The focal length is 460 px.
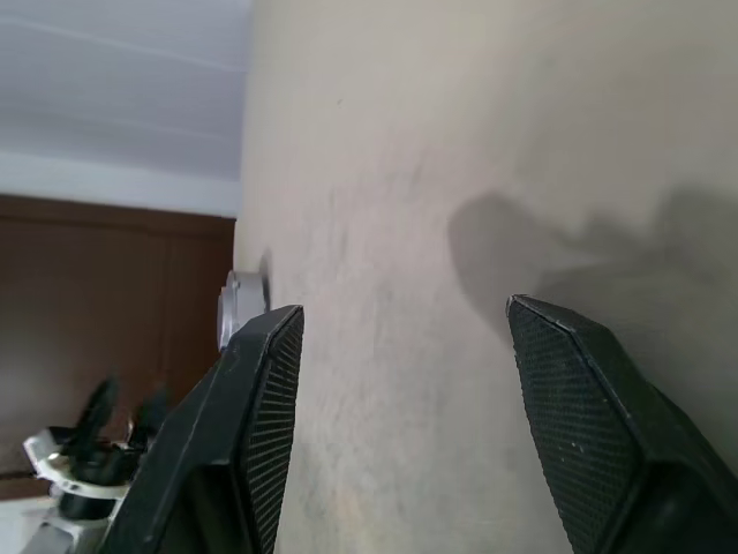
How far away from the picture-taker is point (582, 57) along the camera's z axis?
8.6cm

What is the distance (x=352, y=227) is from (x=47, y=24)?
1.11m

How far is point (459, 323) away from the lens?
12.2cm

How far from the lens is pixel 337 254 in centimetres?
22.5

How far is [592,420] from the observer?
2.65 inches

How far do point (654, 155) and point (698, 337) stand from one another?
3.0cm

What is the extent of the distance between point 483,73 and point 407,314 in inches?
2.97

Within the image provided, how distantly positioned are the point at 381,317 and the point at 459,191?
0.06 m

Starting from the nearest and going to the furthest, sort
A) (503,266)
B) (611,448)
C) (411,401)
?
(611,448) → (503,266) → (411,401)

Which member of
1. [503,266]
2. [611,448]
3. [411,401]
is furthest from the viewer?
[411,401]

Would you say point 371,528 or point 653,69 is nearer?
point 653,69

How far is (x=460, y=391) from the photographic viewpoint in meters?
0.12

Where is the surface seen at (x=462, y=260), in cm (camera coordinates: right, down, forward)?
(2.7, -0.4, 12.2)

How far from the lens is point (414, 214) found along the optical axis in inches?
5.87

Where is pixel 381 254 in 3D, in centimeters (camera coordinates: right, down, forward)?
(0.7, -0.8, 17.4)

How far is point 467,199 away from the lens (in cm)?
12.1

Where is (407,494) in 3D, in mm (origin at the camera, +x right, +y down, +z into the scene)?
(14, 70, 145)

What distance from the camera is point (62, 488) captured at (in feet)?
1.29

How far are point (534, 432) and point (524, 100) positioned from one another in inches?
2.78

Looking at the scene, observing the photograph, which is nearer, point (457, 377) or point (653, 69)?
point (653, 69)

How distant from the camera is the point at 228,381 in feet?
0.23

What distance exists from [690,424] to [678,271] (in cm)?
2.3

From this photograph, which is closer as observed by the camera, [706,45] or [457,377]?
[706,45]
